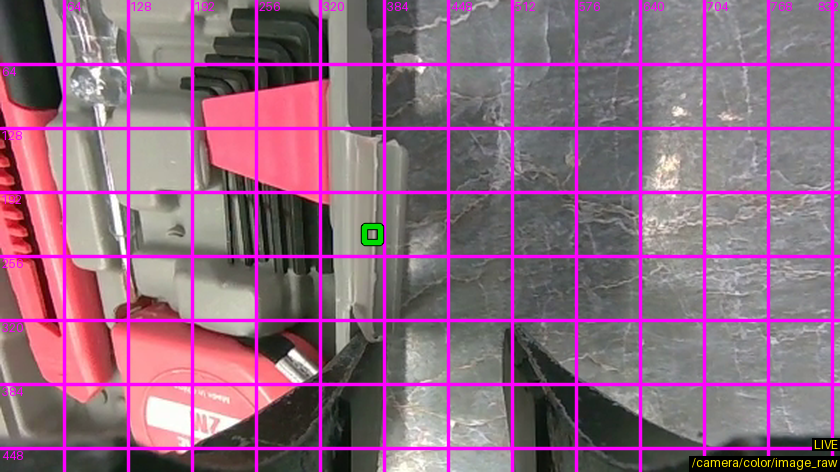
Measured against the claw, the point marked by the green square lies left.
